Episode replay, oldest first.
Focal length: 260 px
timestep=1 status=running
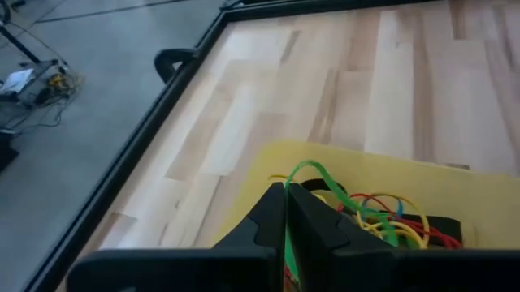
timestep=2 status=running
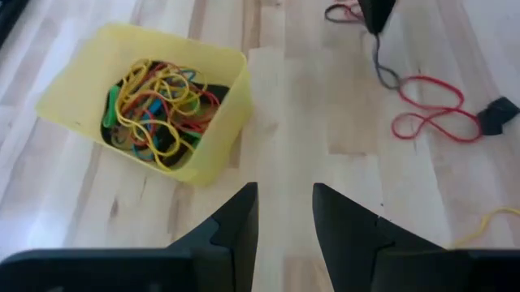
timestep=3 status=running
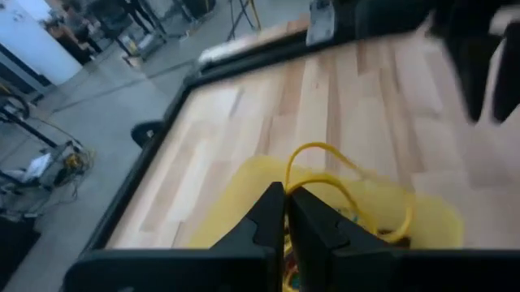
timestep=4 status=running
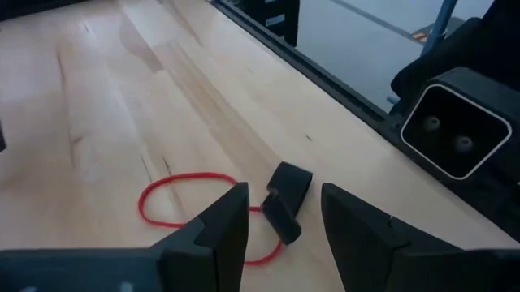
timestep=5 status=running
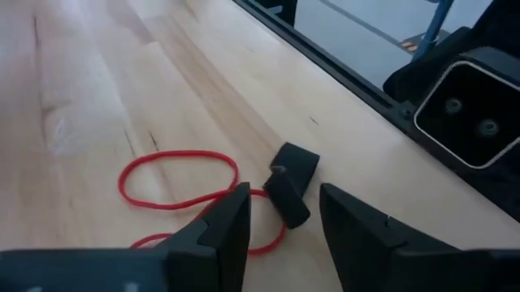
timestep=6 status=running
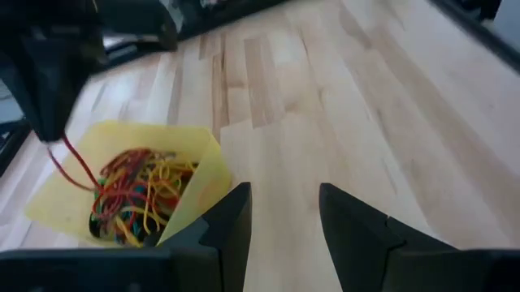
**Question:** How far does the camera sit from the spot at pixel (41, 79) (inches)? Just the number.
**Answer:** 7.1

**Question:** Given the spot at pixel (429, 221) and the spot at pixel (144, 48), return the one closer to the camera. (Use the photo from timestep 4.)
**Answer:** spot at pixel (429, 221)

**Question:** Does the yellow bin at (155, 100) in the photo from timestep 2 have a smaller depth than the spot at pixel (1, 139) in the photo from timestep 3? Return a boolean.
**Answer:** True

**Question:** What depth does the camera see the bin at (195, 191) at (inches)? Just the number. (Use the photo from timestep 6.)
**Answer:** 8.9

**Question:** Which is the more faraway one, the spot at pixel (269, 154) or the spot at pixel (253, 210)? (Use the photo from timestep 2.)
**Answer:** spot at pixel (269, 154)

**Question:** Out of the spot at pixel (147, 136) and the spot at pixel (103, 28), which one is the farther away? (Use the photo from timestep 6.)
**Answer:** spot at pixel (147, 136)

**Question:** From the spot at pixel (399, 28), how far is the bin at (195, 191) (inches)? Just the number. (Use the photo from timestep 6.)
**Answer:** 13.2

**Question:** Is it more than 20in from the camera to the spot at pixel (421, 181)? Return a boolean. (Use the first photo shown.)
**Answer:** False

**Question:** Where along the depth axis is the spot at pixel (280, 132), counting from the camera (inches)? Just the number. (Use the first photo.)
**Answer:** 12.0

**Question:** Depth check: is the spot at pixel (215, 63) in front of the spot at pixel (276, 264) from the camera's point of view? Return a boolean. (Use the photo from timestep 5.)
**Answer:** False

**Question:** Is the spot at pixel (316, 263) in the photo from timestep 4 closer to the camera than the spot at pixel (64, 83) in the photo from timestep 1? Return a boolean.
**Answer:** True

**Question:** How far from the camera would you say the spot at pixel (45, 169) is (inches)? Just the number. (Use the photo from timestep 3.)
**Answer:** 100.6

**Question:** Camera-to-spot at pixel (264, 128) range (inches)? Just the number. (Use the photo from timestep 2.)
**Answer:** 10.8

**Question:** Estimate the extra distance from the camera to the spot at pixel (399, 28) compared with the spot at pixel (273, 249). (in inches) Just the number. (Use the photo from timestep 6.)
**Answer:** 4.8

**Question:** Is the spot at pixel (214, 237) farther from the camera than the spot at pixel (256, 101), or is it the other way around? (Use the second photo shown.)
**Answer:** spot at pixel (256, 101)

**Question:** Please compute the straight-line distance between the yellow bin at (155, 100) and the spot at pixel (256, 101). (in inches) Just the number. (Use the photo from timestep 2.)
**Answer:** 4.1

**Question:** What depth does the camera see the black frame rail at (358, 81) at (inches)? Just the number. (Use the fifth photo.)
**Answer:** 7.6

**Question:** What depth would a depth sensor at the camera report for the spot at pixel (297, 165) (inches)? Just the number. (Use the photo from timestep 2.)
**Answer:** 9.9

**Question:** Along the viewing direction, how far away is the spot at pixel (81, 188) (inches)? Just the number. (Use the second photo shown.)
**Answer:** 11.1

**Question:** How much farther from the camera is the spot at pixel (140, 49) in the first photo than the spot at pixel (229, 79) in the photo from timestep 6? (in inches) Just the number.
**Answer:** 79.8

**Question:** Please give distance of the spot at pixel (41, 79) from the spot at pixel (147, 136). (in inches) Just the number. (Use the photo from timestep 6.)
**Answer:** 4.4

